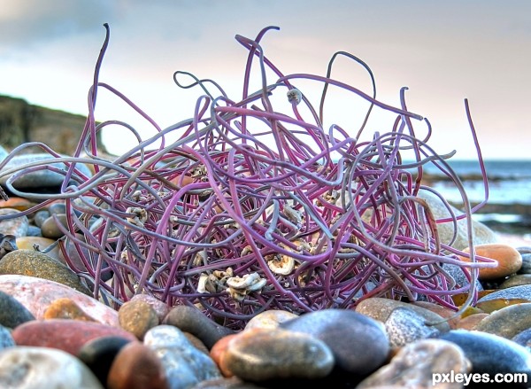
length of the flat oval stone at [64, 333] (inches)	3.5
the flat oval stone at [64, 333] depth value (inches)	24.3
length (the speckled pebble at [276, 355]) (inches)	2.9
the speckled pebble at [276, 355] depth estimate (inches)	22.6
